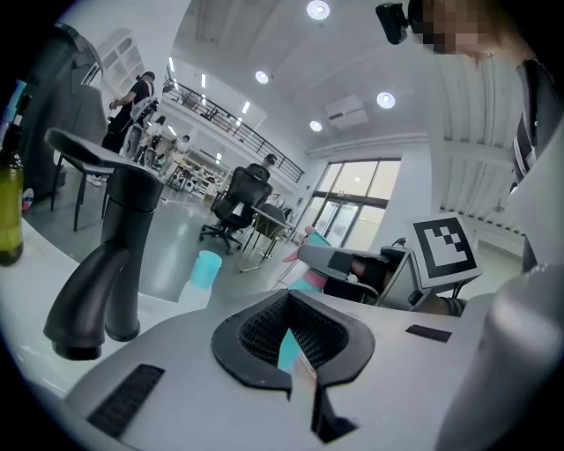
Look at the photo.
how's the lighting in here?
it's bright and even, with round ceiling lights and daylight coming through tall windows.
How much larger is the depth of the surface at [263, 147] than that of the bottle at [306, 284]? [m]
5.26 m farther.
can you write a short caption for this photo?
a gripper's view over a white table in a bright, open workspace.
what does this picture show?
it's a wide fisheye view from a gripper with black ribbed fingers, with a green bottle and a black-and-white marker nearby and people and office chairs in the large room behind.
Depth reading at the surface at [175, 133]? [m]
Looks like 3.91 m.
